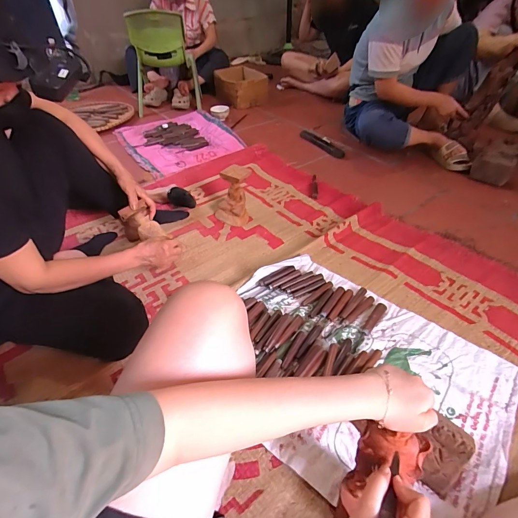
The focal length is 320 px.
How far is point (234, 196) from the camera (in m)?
1.058
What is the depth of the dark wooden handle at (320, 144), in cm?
161.5
